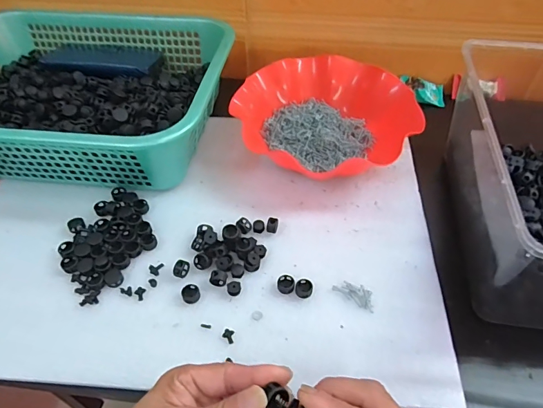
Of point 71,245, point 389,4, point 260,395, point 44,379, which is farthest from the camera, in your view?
point 389,4

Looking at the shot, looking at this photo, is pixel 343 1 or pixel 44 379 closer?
pixel 44 379

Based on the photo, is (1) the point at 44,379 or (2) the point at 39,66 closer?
(1) the point at 44,379

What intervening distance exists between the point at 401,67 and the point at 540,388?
1.554ft

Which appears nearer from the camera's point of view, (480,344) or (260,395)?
(260,395)

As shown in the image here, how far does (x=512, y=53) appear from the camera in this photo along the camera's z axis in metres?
0.607

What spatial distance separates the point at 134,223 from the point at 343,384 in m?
0.300

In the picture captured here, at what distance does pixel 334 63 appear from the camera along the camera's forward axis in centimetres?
58.0

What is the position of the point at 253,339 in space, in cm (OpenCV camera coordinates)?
(-1.6, 12.6, 37.0)

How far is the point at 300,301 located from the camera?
0.394m

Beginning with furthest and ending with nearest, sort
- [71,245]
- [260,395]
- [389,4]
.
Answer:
1. [389,4]
2. [71,245]
3. [260,395]

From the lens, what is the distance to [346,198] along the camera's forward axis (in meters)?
0.484

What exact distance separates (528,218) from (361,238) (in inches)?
6.79

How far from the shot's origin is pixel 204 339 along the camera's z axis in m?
0.370

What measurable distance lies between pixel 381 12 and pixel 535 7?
8.41 inches

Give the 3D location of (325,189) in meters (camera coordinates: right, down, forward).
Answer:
(0.067, -0.017, 0.495)

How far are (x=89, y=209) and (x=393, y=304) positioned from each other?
0.350m

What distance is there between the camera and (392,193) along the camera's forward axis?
0.486 m

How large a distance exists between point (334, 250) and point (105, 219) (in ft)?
0.845

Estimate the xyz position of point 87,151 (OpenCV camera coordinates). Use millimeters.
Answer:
(-196, -56, 434)

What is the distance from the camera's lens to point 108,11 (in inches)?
25.01

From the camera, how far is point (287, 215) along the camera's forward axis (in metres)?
0.467

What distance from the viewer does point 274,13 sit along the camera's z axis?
609mm
